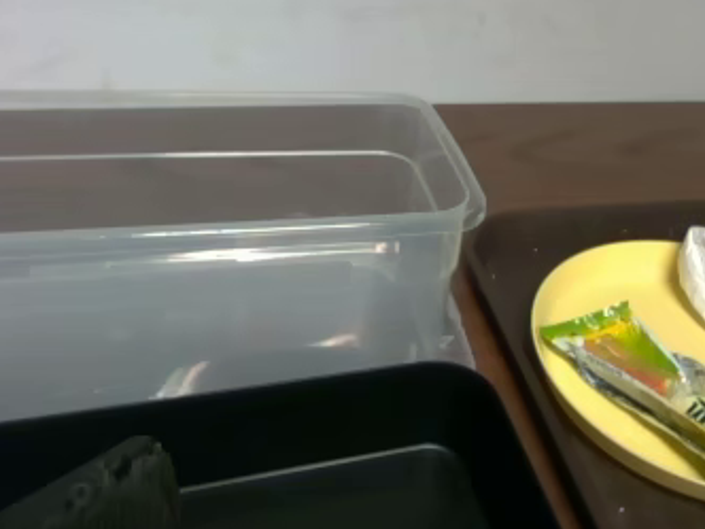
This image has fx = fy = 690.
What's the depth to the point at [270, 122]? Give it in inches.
14.4in
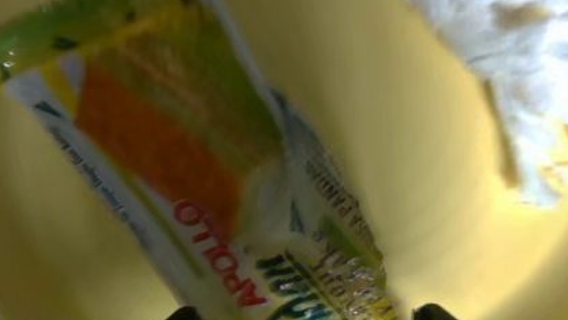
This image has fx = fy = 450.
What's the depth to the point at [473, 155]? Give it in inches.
4.8in
